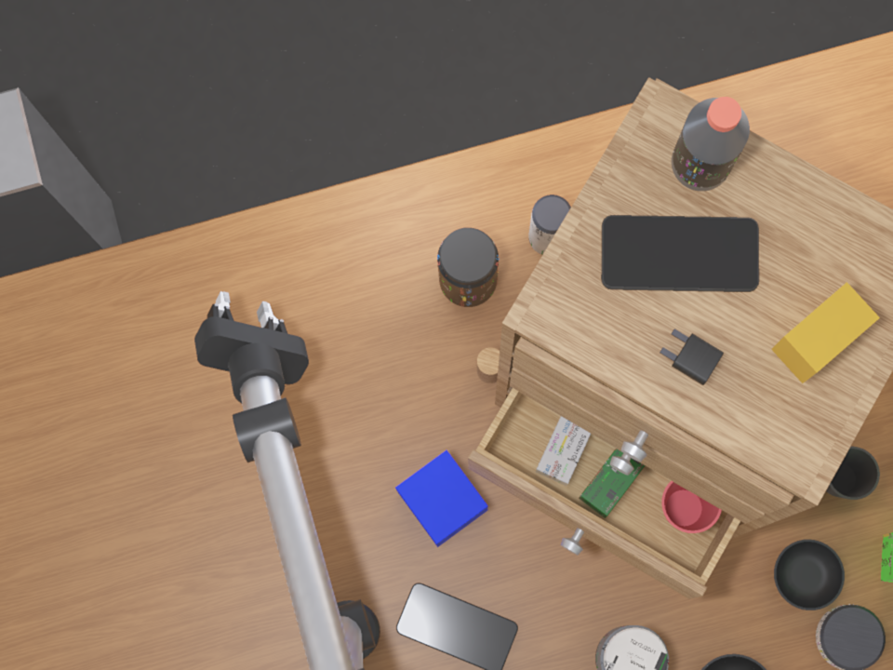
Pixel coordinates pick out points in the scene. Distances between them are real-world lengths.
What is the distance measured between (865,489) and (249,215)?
0.905 meters

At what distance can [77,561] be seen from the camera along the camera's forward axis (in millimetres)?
2275

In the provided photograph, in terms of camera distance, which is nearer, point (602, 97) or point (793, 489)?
point (793, 489)

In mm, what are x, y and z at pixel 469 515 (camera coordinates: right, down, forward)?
(29, 233, 2199)

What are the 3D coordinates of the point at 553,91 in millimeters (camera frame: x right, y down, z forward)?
(205, -469, 3285)

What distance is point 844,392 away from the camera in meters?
1.694

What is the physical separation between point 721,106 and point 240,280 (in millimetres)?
944

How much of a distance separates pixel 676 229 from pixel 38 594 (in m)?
1.052

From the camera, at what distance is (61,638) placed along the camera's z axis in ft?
7.406

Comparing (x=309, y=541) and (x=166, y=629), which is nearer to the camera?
(x=309, y=541)

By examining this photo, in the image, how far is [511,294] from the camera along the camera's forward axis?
2.330 metres

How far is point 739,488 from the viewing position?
1761 millimetres

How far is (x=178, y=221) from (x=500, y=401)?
1.201 metres

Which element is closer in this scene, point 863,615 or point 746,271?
point 746,271

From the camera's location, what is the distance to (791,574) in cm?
225.4

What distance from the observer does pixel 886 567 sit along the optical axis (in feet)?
7.319

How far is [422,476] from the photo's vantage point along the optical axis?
220.9 cm

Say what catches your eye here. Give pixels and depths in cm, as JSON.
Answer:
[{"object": "bottle", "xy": [710, 143], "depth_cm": 160.4}, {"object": "bowl", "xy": [808, 574], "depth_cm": 225.3}]
